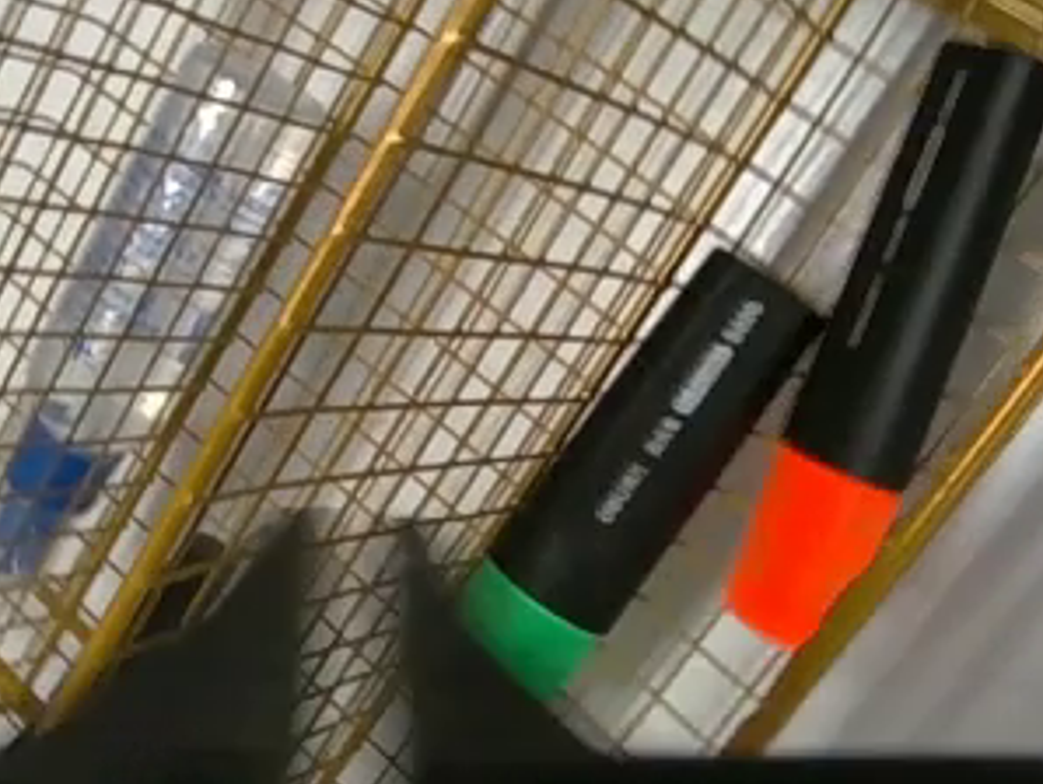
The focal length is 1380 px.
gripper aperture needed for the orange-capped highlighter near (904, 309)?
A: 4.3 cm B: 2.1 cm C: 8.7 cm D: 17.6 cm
B
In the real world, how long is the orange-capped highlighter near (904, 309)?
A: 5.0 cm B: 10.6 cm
B
